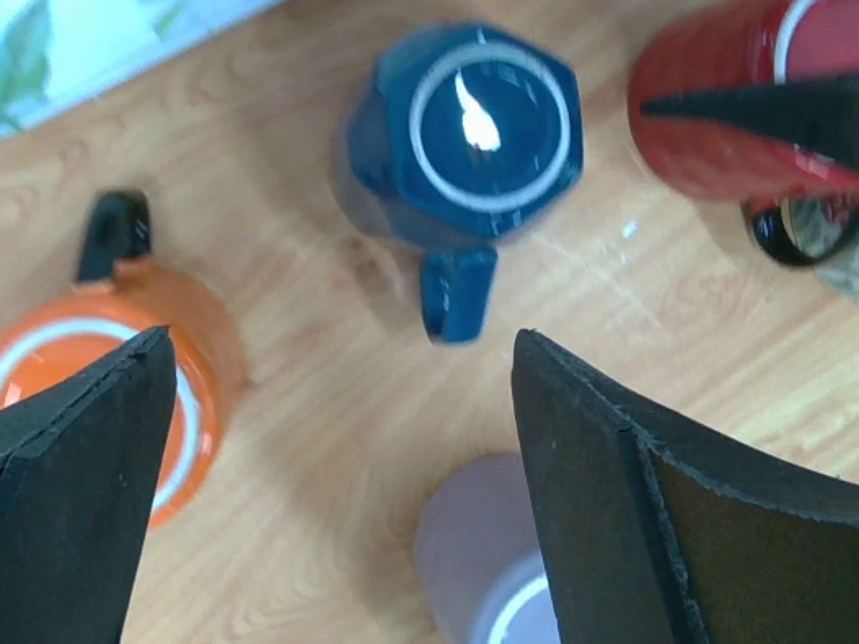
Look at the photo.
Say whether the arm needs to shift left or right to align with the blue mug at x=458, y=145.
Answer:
right
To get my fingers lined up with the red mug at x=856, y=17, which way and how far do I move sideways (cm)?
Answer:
17.4 cm to the right
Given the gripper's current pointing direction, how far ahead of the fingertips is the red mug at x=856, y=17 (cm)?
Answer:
13.4 cm
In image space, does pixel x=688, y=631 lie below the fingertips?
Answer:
yes
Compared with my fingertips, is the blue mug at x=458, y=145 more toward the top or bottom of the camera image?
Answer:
top
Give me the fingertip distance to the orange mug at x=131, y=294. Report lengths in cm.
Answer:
11.6 cm
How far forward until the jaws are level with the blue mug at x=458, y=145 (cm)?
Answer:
7.2 cm
